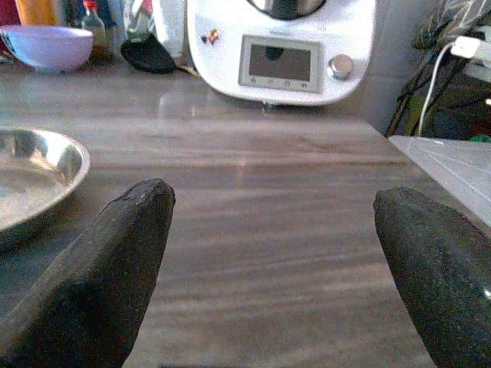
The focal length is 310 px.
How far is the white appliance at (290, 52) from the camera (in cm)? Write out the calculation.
Physical size ≈ 27.0 cm
Opposite edges: (191, 52), (370, 52)
Size in the image = 370 - 191 = 179 px
Depth = focal length × physical size / size in the image = 310 × 27.0 / 179 = 46.8 cm
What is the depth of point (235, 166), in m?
0.30
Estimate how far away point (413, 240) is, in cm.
7.8
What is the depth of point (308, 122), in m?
0.44
